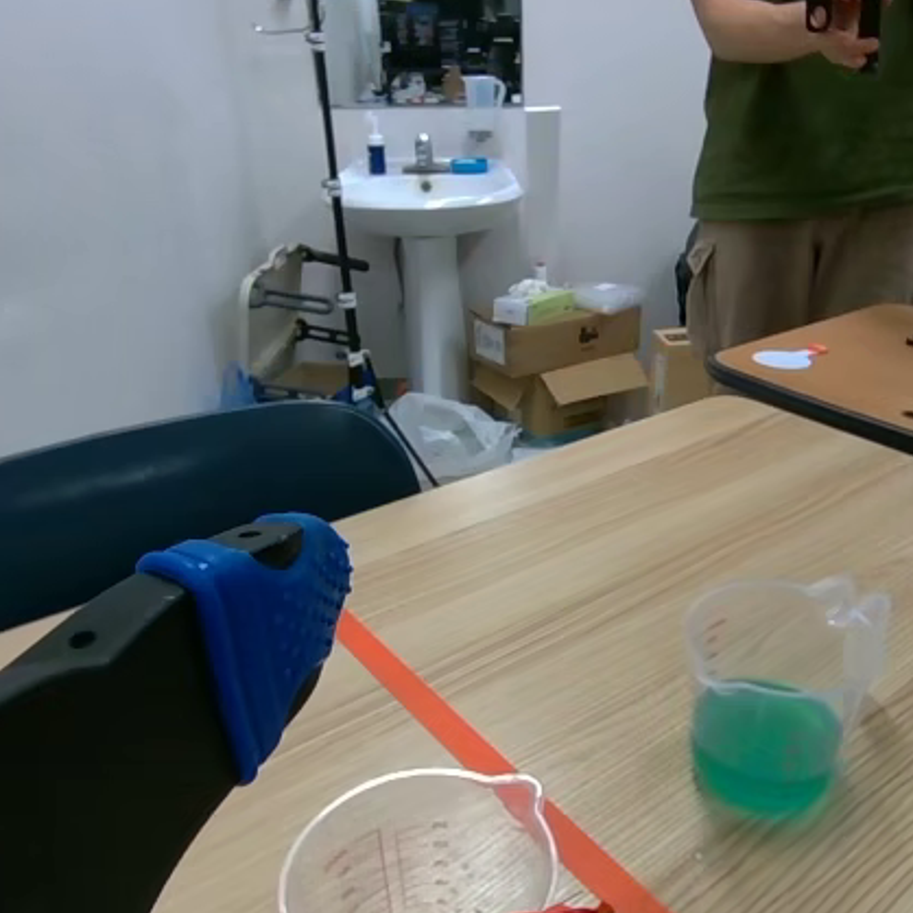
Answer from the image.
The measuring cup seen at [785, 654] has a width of 83 mm.
